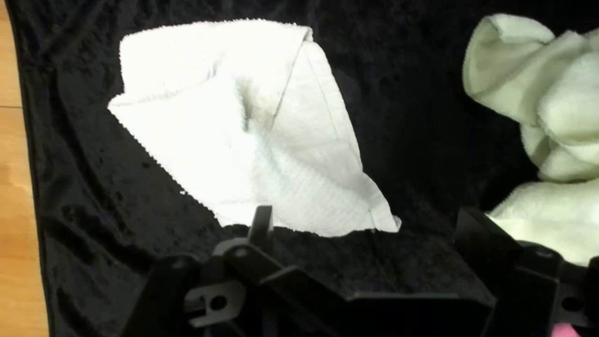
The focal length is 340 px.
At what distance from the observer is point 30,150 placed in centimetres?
32.7

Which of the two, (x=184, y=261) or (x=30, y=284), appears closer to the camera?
(x=184, y=261)

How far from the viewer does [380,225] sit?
28.5cm

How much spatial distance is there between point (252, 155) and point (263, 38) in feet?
0.337

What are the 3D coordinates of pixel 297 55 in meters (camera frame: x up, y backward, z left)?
(0.094, -0.281, 0.003)

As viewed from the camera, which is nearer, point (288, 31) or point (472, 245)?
point (472, 245)

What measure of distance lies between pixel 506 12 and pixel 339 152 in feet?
0.550

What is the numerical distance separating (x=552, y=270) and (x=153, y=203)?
0.306m

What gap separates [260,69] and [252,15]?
0.045 m

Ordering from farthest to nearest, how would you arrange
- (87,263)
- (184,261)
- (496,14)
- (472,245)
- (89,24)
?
1. (87,263)
2. (89,24)
3. (496,14)
4. (472,245)
5. (184,261)

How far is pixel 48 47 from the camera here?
0.309 m

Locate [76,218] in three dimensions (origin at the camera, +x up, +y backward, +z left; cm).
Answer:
(-4.6, -33.2, 21.6)

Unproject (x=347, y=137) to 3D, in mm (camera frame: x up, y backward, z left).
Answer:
(28, -293, -40)

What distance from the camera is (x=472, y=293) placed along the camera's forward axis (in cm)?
30.5

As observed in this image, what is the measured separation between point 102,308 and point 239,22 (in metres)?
0.306

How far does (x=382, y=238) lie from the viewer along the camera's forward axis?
30.6 cm

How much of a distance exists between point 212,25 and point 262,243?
22.5 centimetres

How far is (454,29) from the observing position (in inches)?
10.73

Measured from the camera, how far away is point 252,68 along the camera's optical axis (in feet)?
0.934

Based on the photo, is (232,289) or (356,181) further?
(356,181)

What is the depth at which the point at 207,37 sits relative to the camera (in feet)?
0.937

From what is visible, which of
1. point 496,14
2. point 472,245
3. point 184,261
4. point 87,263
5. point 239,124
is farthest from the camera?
point 87,263

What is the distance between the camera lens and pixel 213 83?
0.827ft
